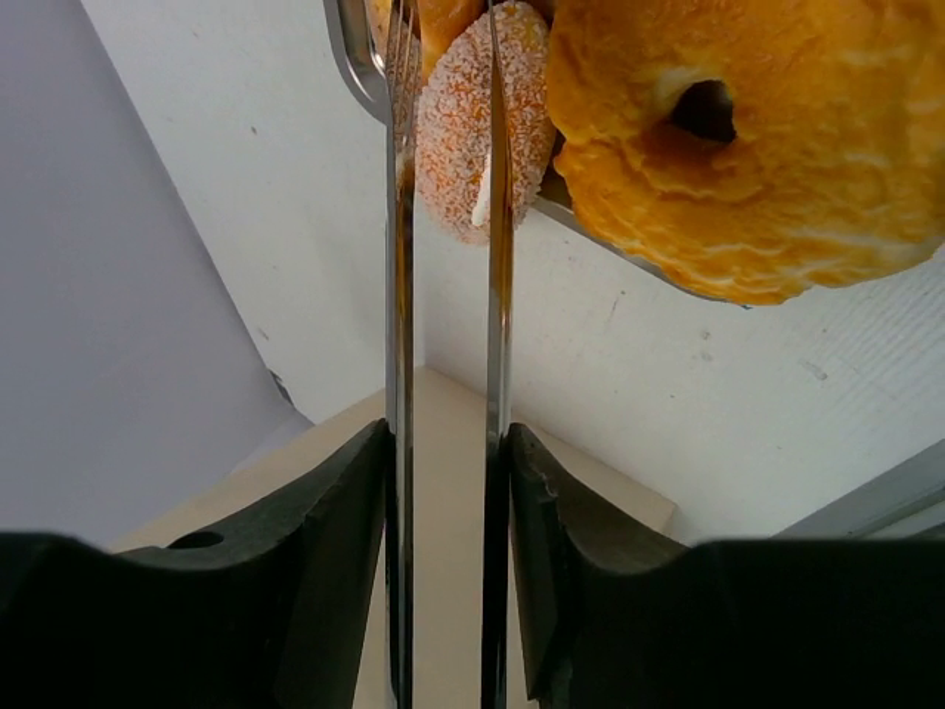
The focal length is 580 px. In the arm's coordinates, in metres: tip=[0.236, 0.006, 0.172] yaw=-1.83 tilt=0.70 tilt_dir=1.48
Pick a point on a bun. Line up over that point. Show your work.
Bun: pixel (449, 126)
Going straight down, the gripper lands at: (672, 195)
Offset right in the picture: about -0.093 m
Offset up in the picture: about -0.010 m (measured in the arm's xy plane; from this camera angle, the point appears above the landing spot)
Picture right, in the arm's axes = (cos(yaw), sin(yaw)) = (cos(-1.83), sin(-1.83)) = (-0.256, -0.967)
Picture up, in the arm's axes = (-sin(yaw), cos(yaw)) = (0.967, -0.256)
Move = offset right * picture right + offset up * picture up = -0.093 * (-0.256, -0.967) + (-0.010) * (0.967, -0.256) = (0.014, 0.092) m
New position = tip + move = (0.236, 0.006) + (0.014, 0.092) = (0.250, 0.098) m
Length of the move = sqrt(0.014^2 + 0.092^2) = 0.093 m
Lined up before the move (within 0.02 m)? 0.093 >= 0.02, so no
